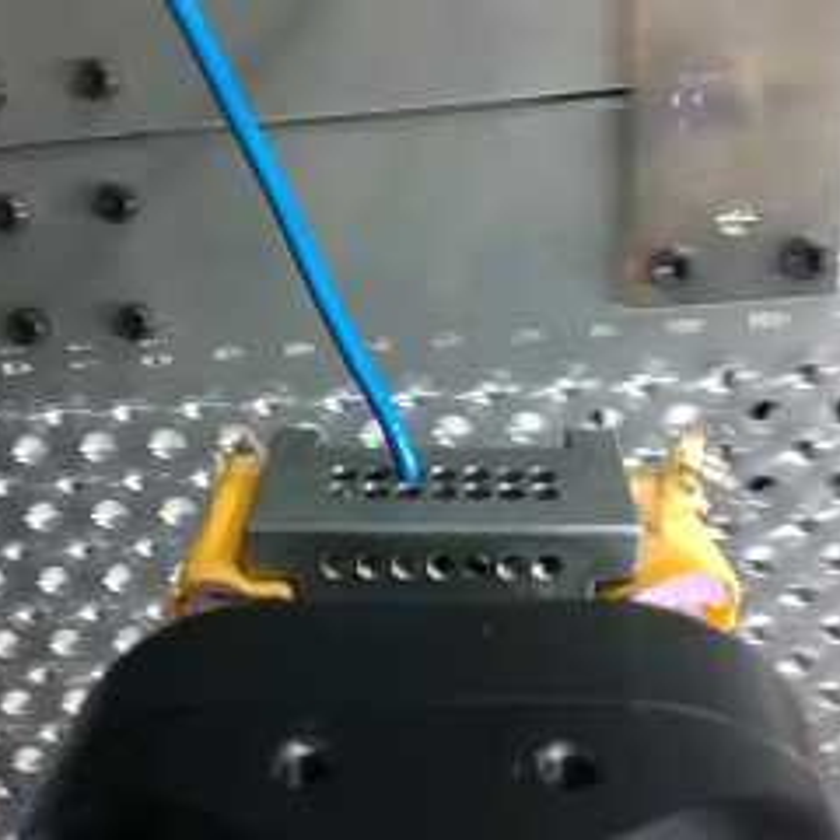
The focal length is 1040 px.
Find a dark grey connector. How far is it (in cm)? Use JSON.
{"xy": [432, 502], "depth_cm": 12.1}
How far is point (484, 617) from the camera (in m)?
0.085
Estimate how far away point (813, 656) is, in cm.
28.6
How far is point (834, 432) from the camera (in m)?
0.267
